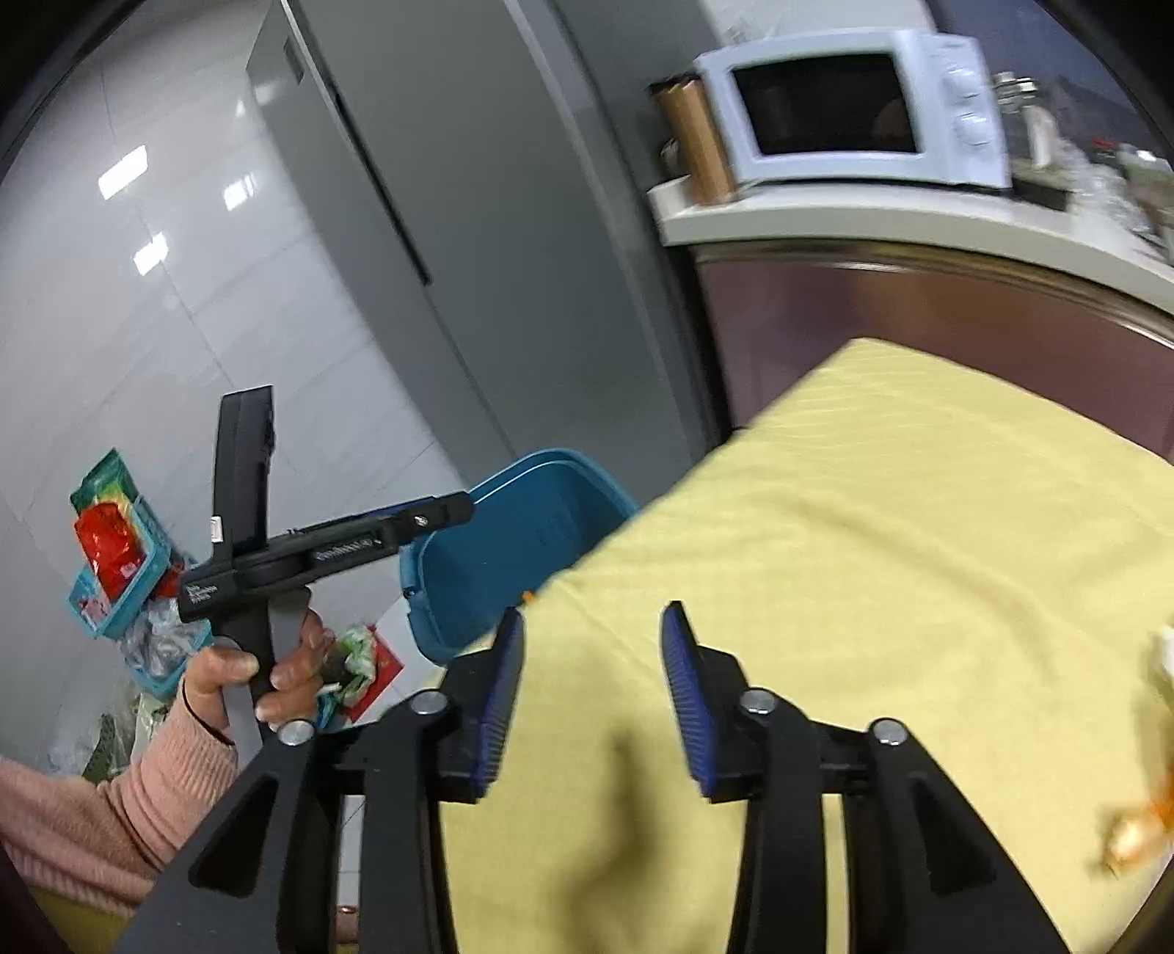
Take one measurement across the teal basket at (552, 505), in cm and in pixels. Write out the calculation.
Physical size ≈ 20.9 cm
Edges: (409, 618), (597, 466)
Size in pixels = sqrt((597 - 409)^2 + (618 - 466)^2) = 242 px
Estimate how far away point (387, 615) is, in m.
1.46
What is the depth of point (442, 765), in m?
0.07
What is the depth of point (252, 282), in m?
0.82
